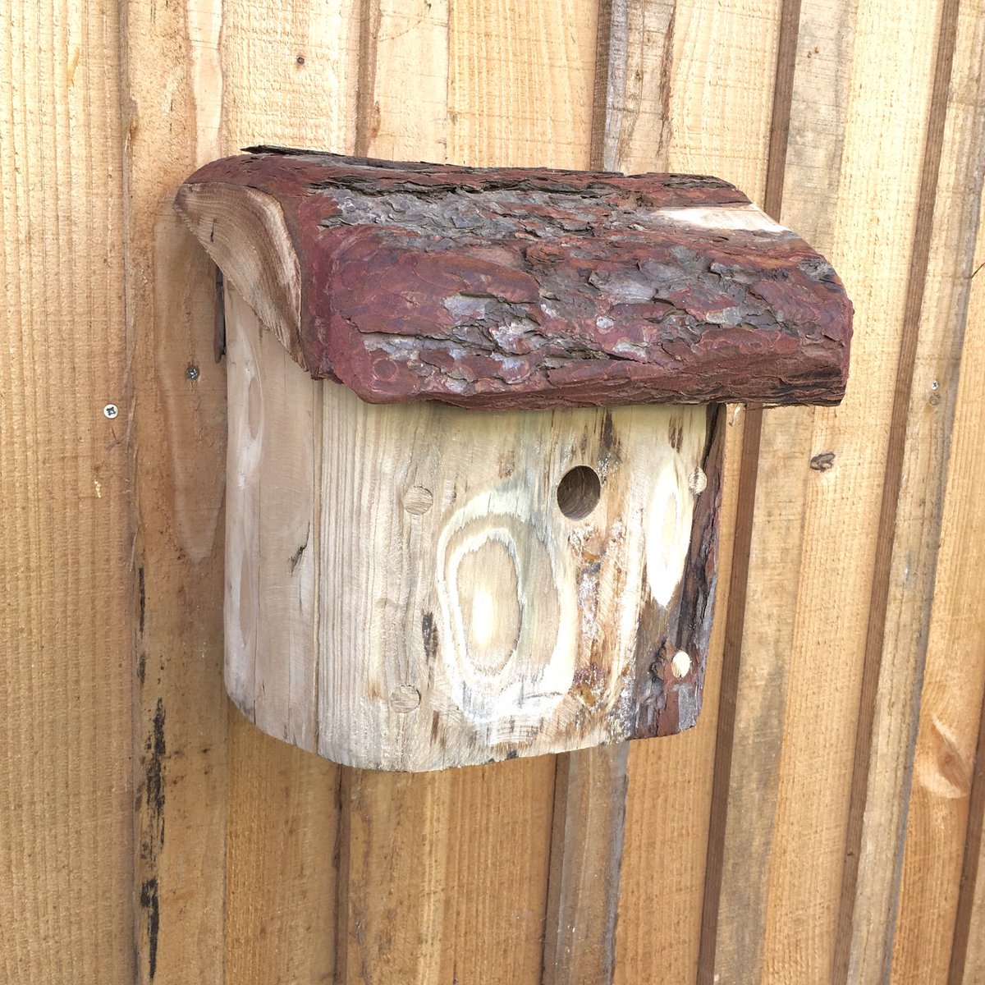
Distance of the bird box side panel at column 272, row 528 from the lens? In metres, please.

About 0.97 m.

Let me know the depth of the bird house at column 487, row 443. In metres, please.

About 0.91 m.

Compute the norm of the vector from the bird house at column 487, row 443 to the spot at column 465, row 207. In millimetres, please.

About 126 mm.

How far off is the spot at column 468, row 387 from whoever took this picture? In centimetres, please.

About 84 cm.

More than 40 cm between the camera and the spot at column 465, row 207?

Yes.

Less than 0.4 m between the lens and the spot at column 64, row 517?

No.

